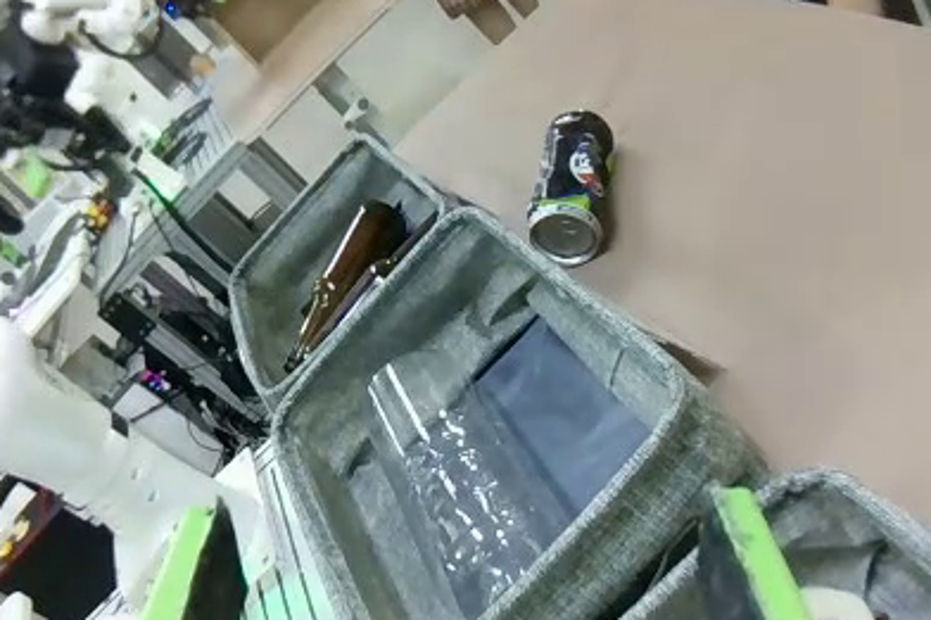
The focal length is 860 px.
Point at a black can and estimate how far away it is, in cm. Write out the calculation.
Location: (573, 188)
Opposite edges: (537, 184), (608, 190)
Size in pixels = √((608 - 537)² + (190 - 184)²) = 71 px
Real size ≈ 5.5 cm
Depth = focal length · real size / size in pixels = 860 · 5.5 / 71 = 66.6 cm
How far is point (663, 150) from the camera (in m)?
0.68
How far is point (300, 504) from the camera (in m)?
0.54
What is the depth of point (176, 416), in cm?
245.6
